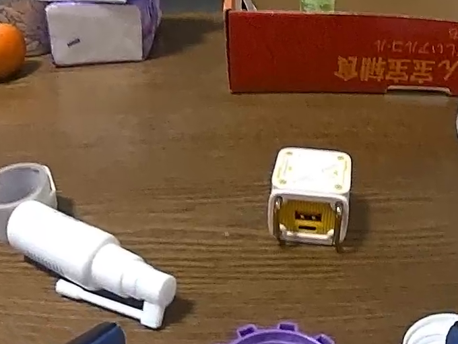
The estimated width of the small cream cube-shaped gadget is 3.8 cm.
The direct distance between the red cardboard box at (399, 30) and the small cream cube-shaped gadget at (309, 182) works out to 20.2 cm.
From the viewpoint of this photo, the small cream cube-shaped gadget is 25.0 cm away.
